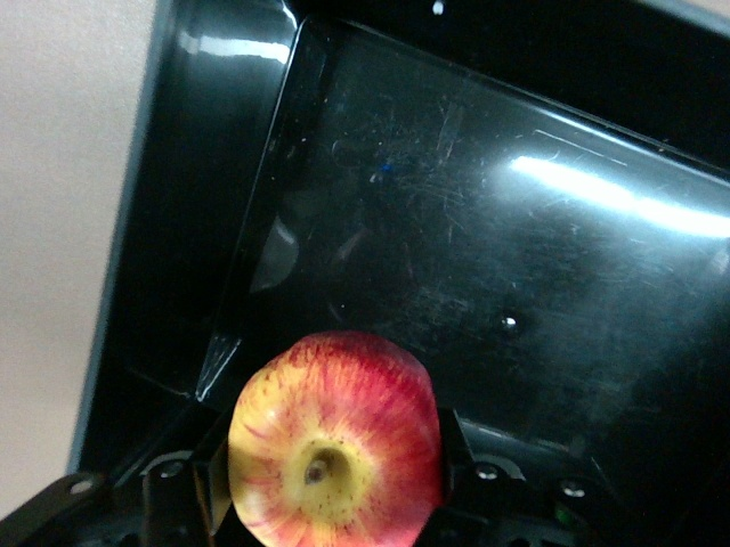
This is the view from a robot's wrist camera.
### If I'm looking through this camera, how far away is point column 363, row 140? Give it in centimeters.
21.6 cm

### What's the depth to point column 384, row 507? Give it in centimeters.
12.2 cm

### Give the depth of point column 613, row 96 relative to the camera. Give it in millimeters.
170 mm

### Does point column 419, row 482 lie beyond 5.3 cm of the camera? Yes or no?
Yes

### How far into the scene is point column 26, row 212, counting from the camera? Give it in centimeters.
23.9 cm

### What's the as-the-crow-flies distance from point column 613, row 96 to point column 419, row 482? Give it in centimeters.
15.9 cm

